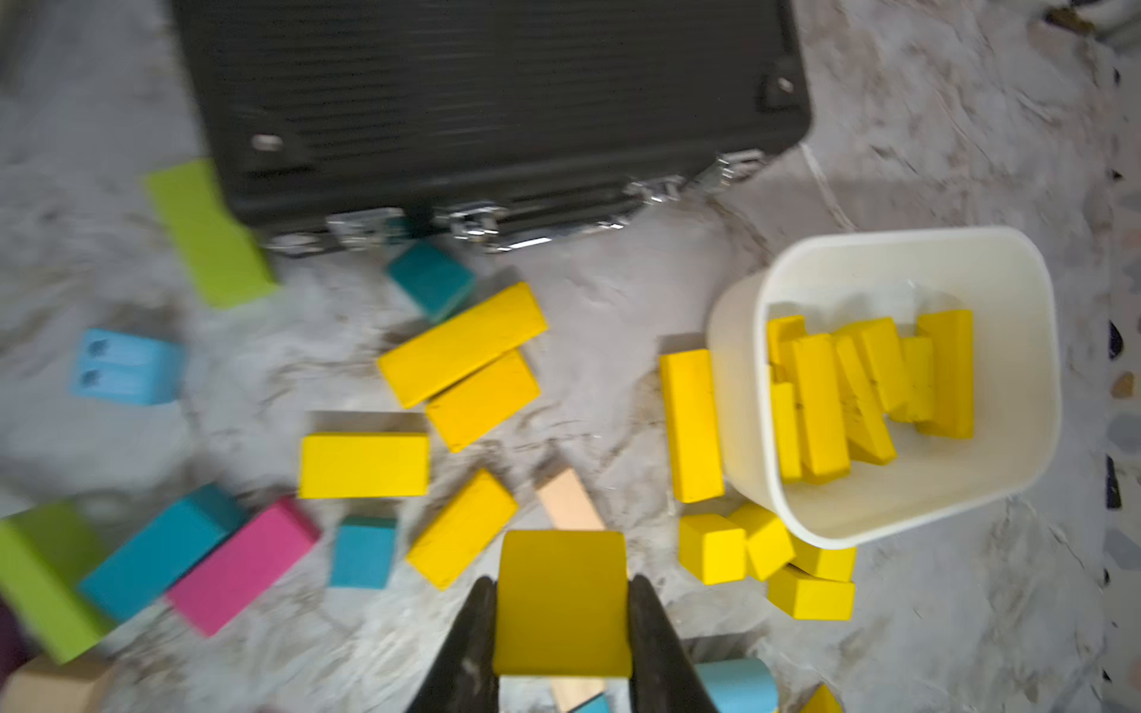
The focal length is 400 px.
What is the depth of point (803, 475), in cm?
26.6
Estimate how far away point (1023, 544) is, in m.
0.36
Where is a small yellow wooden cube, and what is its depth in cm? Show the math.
Location: (711, 540)
Opposite edges: (678, 549), (744, 549)
Span in the image = 744 - 678 = 66 px
True span ≈ 4.0 cm
Depth = focal length * true span / span in the image = 400 * 4.0 / 66 = 24.2 cm
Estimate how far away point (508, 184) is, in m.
0.18
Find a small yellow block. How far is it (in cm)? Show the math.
Location: (481, 508)
Opposite edges: (442, 511), (483, 549)
Span in the image = sqrt((483 - 442)^2 + (549 - 511)^2) = 56 px
True span ≈ 3.1 cm
Depth = focal length * true span / span in the image = 400 * 3.1 / 56 = 22.1 cm
